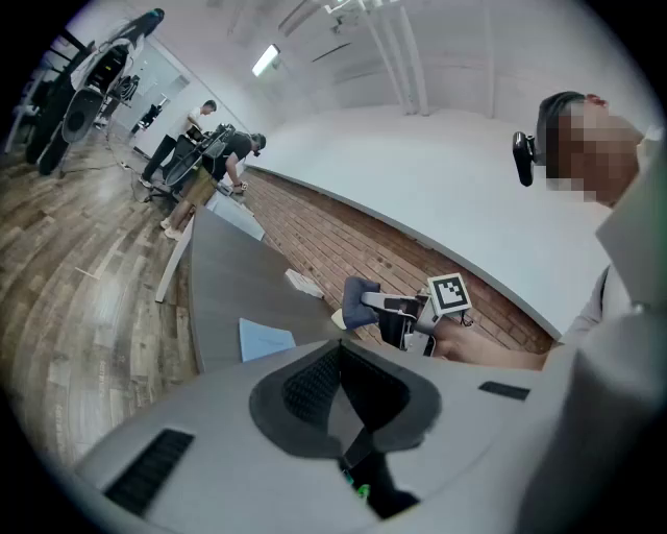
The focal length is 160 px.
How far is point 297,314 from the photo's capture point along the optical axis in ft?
1.91

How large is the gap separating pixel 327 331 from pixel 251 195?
8.555 ft

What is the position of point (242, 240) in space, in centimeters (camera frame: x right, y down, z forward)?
(-53.3, -13.4, 81.3)

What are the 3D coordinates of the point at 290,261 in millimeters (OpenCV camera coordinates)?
(-393, -23, 1318)

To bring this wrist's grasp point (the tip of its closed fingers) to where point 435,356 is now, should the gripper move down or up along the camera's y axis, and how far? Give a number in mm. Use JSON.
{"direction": "down", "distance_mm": 102}

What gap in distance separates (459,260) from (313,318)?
76.8 cm

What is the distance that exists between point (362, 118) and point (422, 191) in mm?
1603

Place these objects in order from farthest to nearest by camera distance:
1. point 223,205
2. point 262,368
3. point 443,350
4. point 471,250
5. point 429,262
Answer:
point 223,205, point 429,262, point 471,250, point 443,350, point 262,368

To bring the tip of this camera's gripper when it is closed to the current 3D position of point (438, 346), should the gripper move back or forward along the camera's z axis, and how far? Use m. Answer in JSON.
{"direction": "forward", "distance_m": 0.106}

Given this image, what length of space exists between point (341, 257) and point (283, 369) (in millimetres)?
1051

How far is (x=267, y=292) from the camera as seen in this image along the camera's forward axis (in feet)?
1.81

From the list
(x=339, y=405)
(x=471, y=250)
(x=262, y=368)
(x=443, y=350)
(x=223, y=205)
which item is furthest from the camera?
(x=223, y=205)

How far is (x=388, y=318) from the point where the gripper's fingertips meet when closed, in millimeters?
202

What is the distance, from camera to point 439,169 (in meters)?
0.86

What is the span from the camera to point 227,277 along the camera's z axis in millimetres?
426

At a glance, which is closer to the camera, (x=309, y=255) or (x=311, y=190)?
(x=309, y=255)

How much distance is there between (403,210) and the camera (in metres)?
0.87

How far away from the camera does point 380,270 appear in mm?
949

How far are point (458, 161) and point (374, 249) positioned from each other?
88.1 cm

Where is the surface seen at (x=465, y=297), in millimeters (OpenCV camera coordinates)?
(212, 56, 213)

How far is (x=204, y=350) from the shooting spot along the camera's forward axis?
0.20 meters

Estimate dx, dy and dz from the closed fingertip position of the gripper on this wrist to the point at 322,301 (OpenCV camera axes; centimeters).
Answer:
(-9.3, 18.6, 85.8)

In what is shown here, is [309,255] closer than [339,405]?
No

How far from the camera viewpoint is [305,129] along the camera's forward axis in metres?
2.19

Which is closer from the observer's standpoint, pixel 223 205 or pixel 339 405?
pixel 339 405

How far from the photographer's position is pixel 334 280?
42.00 inches

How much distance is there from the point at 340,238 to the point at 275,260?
495 millimetres
